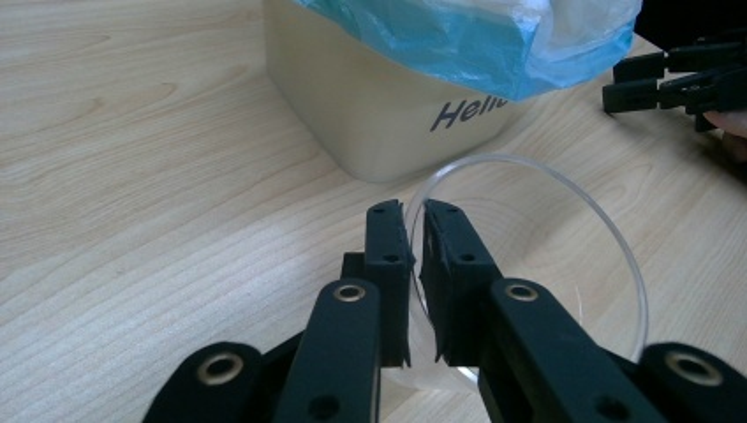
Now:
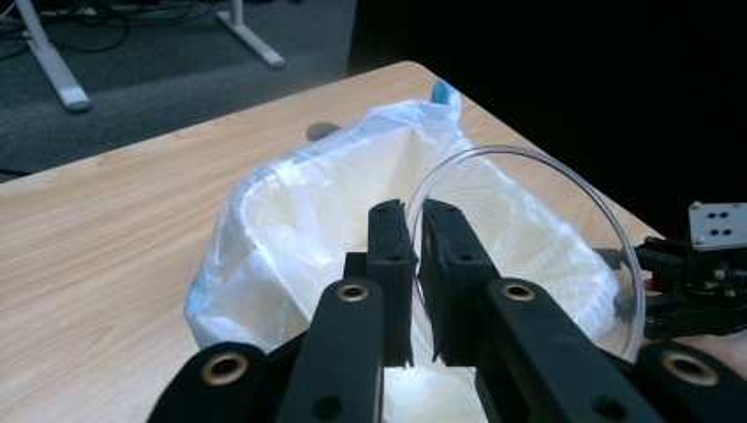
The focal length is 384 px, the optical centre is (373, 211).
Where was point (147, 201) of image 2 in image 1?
out of view
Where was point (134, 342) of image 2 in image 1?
[133, 51]
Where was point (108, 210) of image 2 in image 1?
out of view
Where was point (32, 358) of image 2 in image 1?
[26, 42]
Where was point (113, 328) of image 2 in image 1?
[112, 39]
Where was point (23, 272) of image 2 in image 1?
out of view
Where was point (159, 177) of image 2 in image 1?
out of view
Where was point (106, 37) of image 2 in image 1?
out of view
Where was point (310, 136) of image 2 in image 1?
out of view
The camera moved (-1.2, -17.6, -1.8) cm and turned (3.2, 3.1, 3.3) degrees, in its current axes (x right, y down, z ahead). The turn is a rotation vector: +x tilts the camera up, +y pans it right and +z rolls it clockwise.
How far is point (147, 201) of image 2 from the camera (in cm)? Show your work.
Same point in image 1: out of view, so can't triangulate
Estimated depth: about 34.4 cm
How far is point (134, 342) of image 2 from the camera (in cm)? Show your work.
Same point in image 1: (133, 51)
Lens distortion: small
Corrected for the turn = (133, 51) rotated by (-3.2, -3.1, -3.3) degrees = (100, 85)
Parallax in y = 85 - 342 = -257 px
Pixels from centre = 85 - 211 = -126 px
Depth = (focal length * move down - pixels from centre * move ahead) / parallax = (384 * (-17.6) - (-126) * (-1.8)) / (-257) = (-6758.4 - 226.8) / (-257) = -6985.2 / (-257) = 27.2 cm
